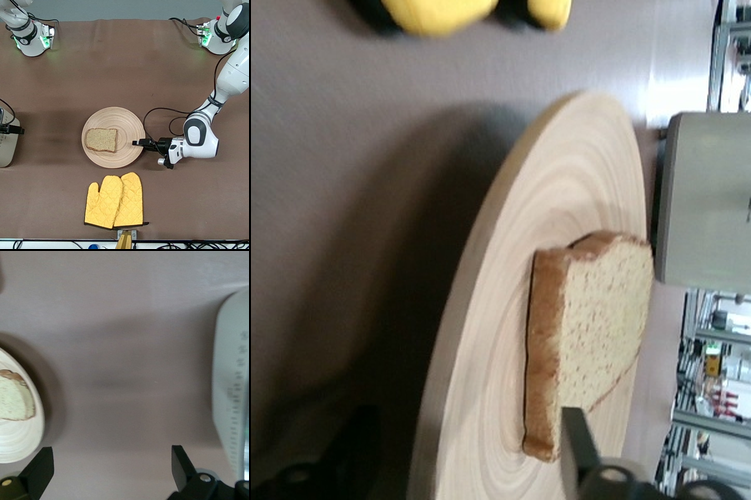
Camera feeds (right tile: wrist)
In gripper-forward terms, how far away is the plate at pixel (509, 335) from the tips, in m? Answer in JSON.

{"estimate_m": 0.070}

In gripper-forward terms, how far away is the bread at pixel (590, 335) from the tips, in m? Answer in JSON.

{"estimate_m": 0.118}

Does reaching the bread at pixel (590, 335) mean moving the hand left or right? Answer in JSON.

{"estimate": "right"}

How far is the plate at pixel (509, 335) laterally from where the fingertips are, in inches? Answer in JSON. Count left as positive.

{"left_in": -0.6}

